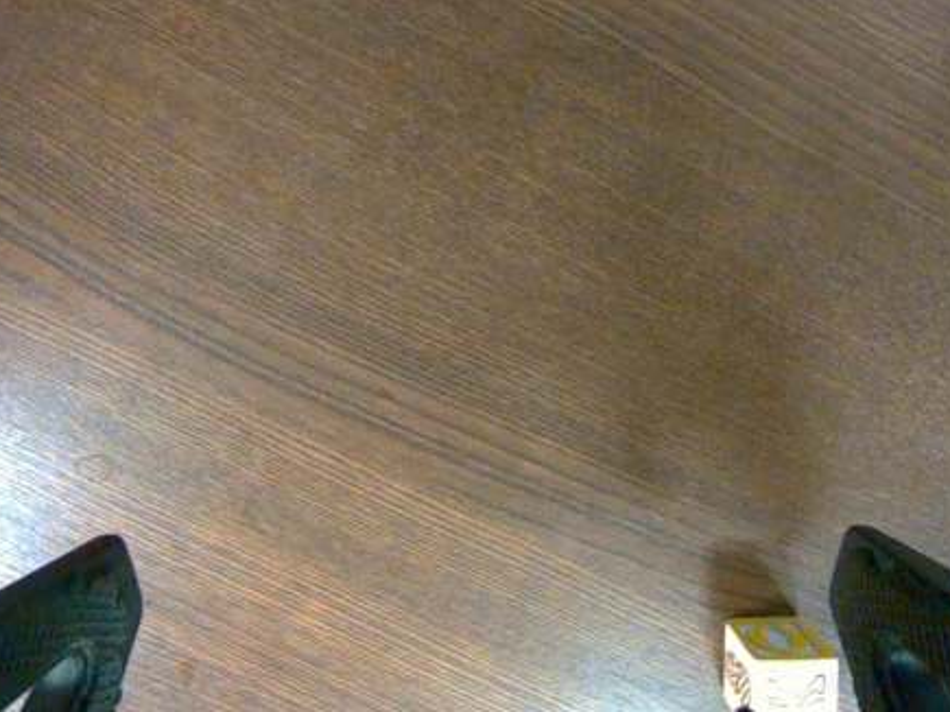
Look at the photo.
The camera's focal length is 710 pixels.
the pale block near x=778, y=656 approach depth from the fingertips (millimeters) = 99
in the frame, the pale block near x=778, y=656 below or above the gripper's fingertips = below
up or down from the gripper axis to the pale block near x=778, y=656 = down
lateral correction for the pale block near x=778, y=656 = right
